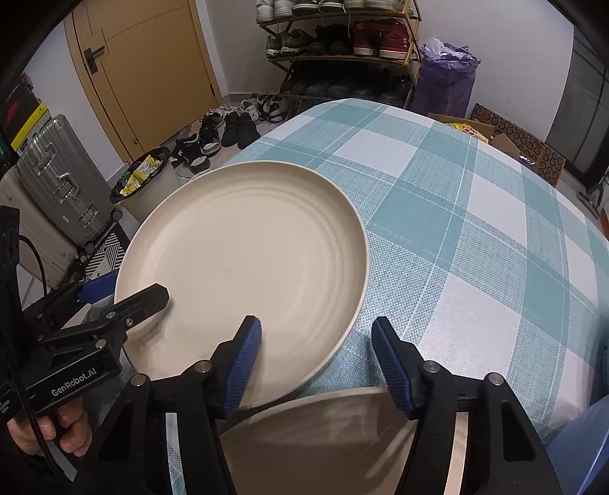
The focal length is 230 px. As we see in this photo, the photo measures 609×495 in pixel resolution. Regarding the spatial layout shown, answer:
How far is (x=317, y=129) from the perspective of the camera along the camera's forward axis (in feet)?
0.880

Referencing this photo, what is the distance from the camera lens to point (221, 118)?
46.27 inches

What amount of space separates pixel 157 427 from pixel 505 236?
27.2cm

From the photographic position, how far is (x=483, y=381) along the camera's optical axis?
6.3 centimetres

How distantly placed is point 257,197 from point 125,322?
0.477 ft

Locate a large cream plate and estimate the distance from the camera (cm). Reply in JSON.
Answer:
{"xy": [243, 258], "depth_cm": 17.1}

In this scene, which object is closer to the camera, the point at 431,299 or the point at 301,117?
the point at 431,299

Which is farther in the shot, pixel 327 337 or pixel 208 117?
pixel 208 117

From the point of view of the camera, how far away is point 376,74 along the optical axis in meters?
0.735

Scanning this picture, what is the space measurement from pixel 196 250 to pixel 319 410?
15.0 cm

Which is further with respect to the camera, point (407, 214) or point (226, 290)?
point (407, 214)

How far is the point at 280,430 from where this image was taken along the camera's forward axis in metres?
0.096

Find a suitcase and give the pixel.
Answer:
(60, 179)

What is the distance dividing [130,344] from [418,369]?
0.176 metres

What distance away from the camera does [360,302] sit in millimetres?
121

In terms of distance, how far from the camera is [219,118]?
1169 millimetres

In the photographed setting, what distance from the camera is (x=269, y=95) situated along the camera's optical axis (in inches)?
43.58

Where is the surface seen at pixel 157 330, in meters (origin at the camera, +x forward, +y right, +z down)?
(0.140, -0.117, 0.049)

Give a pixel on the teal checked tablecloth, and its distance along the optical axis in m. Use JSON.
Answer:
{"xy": [476, 213], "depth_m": 0.182}

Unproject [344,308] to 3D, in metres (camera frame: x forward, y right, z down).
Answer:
(0.133, 0.017, 0.026)
